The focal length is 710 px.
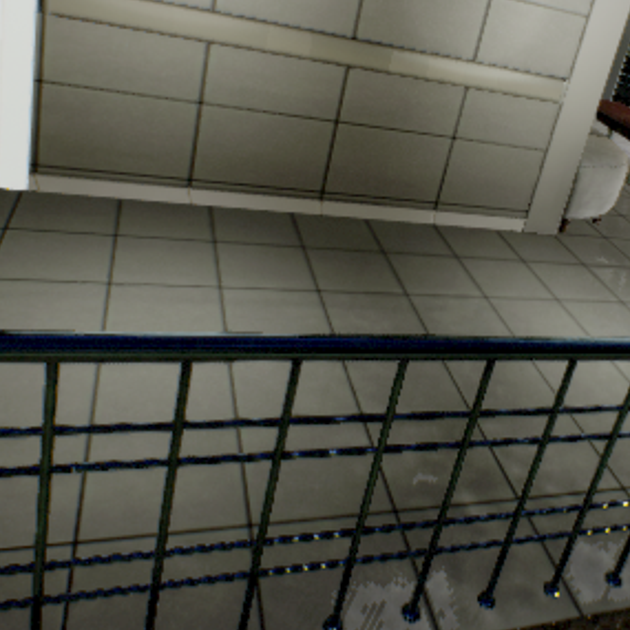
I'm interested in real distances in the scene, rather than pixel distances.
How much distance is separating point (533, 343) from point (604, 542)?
1.22 m

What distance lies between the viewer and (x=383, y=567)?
244cm

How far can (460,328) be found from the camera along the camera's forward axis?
12.4ft

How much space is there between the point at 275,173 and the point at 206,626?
289cm

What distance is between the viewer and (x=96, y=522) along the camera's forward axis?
2.48 m

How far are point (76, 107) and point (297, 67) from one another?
4.02 feet

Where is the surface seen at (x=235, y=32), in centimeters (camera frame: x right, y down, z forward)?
(-44, -160, 396)

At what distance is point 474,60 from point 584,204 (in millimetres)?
1503

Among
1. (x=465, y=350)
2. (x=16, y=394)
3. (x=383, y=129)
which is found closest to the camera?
(x=465, y=350)

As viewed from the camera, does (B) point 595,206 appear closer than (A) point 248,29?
No

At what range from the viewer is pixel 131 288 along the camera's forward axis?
363 centimetres

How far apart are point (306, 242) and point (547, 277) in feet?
5.17

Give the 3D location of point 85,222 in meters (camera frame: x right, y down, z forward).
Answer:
(-1.19, -0.54, 4.12)

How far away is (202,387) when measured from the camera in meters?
3.08

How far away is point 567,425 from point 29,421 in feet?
7.03

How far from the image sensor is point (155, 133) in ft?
14.0

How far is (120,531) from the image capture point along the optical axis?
246cm

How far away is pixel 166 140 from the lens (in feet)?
14.1

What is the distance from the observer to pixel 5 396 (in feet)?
9.52

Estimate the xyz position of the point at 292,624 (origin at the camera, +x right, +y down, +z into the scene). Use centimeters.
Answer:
(-3, 86, 225)

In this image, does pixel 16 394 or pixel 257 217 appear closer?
pixel 16 394

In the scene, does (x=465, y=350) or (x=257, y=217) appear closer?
(x=465, y=350)

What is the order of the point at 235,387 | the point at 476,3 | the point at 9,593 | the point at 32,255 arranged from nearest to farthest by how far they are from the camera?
the point at 9,593, the point at 235,387, the point at 32,255, the point at 476,3
